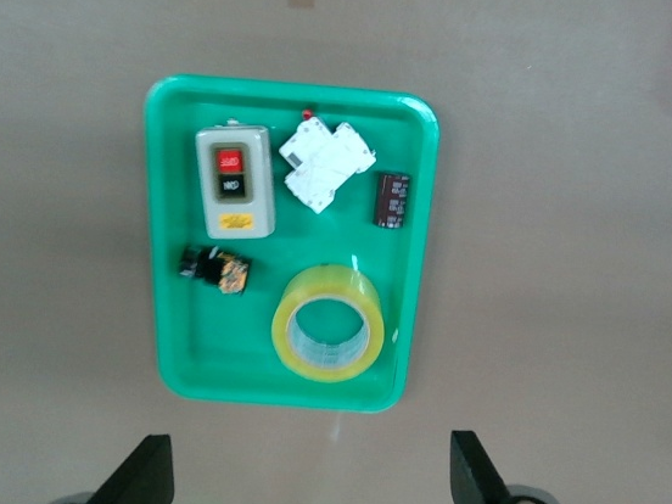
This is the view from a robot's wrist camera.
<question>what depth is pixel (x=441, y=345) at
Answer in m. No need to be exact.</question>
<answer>Approx. 0.52 meters</answer>
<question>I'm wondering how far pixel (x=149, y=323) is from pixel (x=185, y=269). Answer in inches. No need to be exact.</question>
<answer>Approx. 4 inches</answer>
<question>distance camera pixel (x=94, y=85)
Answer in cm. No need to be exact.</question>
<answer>Approx. 45 centimeters</answer>
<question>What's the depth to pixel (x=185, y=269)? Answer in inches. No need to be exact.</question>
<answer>Approx. 18 inches</answer>
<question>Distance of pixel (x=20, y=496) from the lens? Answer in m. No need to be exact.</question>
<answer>Approx. 0.60 meters</answer>
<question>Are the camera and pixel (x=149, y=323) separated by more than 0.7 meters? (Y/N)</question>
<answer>N</answer>
